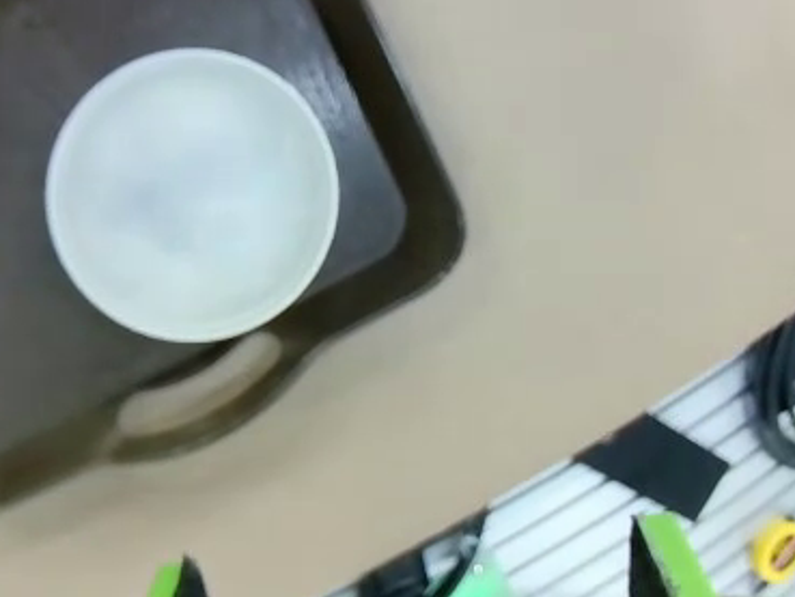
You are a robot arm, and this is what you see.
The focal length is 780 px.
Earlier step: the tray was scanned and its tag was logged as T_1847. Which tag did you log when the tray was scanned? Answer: T_1847
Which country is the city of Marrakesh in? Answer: Marrakesh is in Morocco.
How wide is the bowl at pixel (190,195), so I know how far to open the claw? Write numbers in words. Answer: one hundred fifteen millimetres
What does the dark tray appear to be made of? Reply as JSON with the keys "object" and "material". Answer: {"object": "dark tray", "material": "plastic"}
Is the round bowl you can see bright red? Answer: No, it's white.
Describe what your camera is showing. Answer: A round white bowl sits on a dark tray with a cut-out handle, on a beige surface, with a white slatted area and a few dark, green and yellow items beyond its edge.
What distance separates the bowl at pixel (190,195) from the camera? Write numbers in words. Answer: three hundred eighteen millimetres
